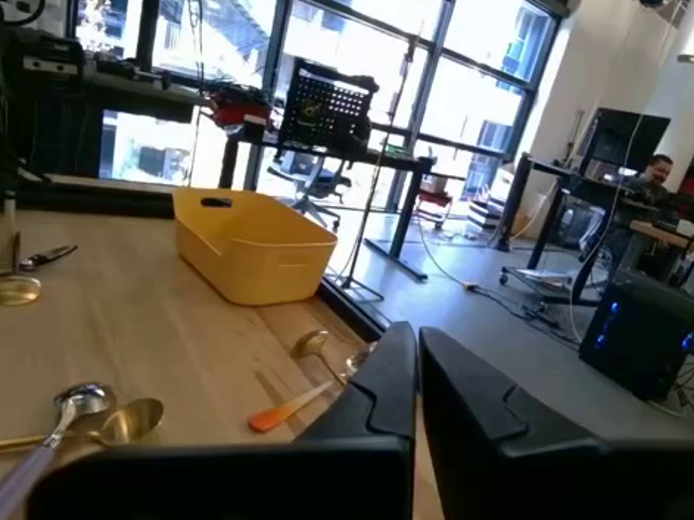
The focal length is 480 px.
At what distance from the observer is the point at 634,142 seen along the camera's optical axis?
2.973m

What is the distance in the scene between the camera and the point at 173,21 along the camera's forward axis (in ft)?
10.537

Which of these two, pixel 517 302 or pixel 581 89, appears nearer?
pixel 517 302

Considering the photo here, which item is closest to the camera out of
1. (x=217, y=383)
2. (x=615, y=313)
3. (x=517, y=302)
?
(x=217, y=383)

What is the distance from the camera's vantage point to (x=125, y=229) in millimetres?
665

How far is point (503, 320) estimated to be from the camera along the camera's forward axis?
3047mm

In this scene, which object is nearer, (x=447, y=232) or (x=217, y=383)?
(x=217, y=383)

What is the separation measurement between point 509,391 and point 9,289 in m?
0.508

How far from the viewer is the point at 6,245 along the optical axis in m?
0.534

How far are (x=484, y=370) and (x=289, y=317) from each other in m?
0.466

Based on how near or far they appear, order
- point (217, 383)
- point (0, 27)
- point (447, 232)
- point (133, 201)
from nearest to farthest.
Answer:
point (217, 383)
point (0, 27)
point (133, 201)
point (447, 232)

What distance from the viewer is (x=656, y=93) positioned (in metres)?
5.221

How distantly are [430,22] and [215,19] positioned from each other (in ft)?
6.447

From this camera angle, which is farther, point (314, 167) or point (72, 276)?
point (314, 167)

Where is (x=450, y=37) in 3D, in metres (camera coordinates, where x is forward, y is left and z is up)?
(4.431, -0.977, 2.098)

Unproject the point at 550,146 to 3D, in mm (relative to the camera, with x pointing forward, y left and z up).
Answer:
(5113, -2249, 1253)

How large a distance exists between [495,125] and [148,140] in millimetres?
3438

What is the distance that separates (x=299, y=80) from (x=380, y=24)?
199.8cm

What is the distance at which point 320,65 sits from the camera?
240.3cm

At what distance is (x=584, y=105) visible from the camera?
5074 mm

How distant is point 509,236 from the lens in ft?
15.302

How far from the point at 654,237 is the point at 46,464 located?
2990mm

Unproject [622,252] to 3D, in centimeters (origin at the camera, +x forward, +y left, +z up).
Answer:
(290.0, -175.1, 4.7)
